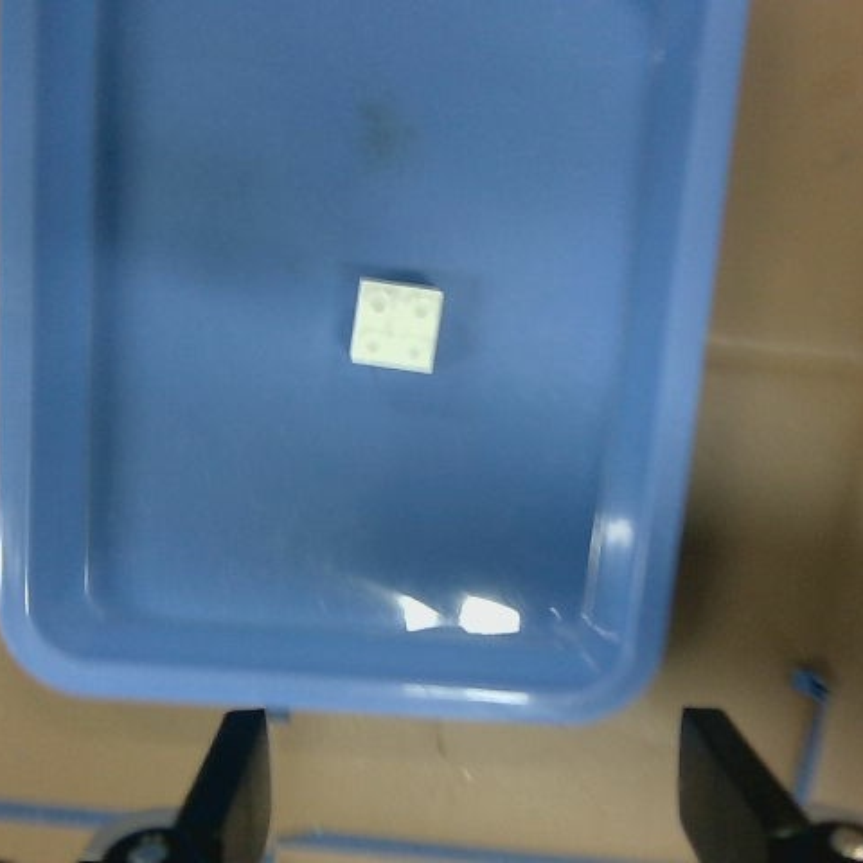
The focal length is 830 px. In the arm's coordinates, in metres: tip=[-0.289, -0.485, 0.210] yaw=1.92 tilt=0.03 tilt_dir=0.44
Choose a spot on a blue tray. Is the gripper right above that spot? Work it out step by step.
Blue tray: pixel (249, 516)
Where the gripper would land: (441, 498)
Error right in the picture ≈ -0.087 m
Error up in the picture ≈ -0.007 m
Picture right, in the arm's axes = (cos(yaw), sin(yaw)) = (cos(1.92), sin(1.92)) = (-0.342, 0.940)
Picture up, in the arm's axes = (-sin(yaw), cos(yaw)) = (-0.940, -0.342)
Move = error right × picture right + error up × picture up = -0.087 × (-0.342, 0.940) + (-0.007) × (-0.940, -0.342) = (0.036, -0.079) m
New position = tip + move = (-0.289, -0.485) + (0.036, -0.079) = (-0.253, -0.564) m
Length of the move = √(0.036² + (-0.079)²) = 0.087 m
Lined up (within 0.02 m)? 0.087 ≥ 0.02, so no
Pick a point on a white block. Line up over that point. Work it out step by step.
White block: pixel (396, 315)
Where the gripper would land: (441, 498)
Error right in the picture ≈ -0.018 m
Error up in the picture ≈ 0.082 m
Picture right, in the arm's axes = (cos(yaw), sin(yaw)) = (cos(1.92), sin(1.92)) = (-0.342, 0.940)
Picture up, in the arm's axes = (-sin(yaw), cos(yaw)) = (-0.940, -0.342)
Move = error right × picture right + error up × picture up = -0.018 × (-0.342, 0.940) + 0.082 × (-0.940, -0.342) = (-0.071, -0.045) m
New position = tip + move = (-0.289, -0.485) + (-0.071, -0.045) = (-0.360, -0.530) m
Length of the move = √((-0.071)² + (-0.045)²) = 0.084 m
Lined up before the move (within 0.02 m)? 0.084 ≥ 0.02, so no
